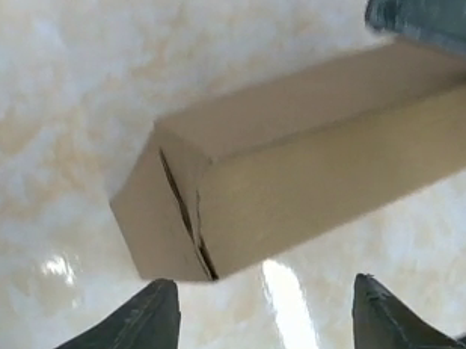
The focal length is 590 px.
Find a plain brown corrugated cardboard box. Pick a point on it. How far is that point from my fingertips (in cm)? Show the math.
Where the fingertips would meet: at (263, 291), depth ≈ 14.9 cm
Plain brown corrugated cardboard box: at (249, 172), depth ≈ 23.6 cm
Ahead = object depth - fingertip depth = 23.6 - 14.9 = 8.7 cm
Right of the fingertips ≈ -0.5 cm
Down from the fingertips ≈ -3.6 cm
Distance = √(ahead² + right² + down²) = √(8.7² + (-0.5)² + (-3.6)²) = 9.4 cm
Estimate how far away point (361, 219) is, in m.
0.481
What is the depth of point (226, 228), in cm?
24.3
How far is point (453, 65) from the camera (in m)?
0.276
